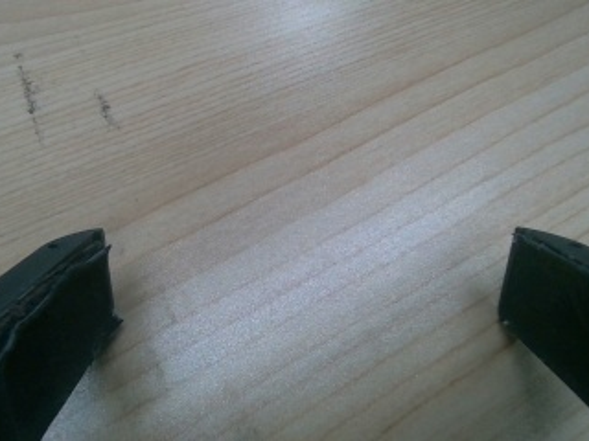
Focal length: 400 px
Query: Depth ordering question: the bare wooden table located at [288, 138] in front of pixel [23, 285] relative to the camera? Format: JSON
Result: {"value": false}
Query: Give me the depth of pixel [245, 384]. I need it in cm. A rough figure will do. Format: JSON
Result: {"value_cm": 9}
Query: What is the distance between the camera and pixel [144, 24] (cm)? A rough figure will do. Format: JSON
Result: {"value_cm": 14}
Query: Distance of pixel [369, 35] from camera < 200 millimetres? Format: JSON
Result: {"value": true}
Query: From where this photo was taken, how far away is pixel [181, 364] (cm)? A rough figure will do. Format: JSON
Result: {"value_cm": 9}
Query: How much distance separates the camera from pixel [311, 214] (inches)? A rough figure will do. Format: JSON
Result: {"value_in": 4}
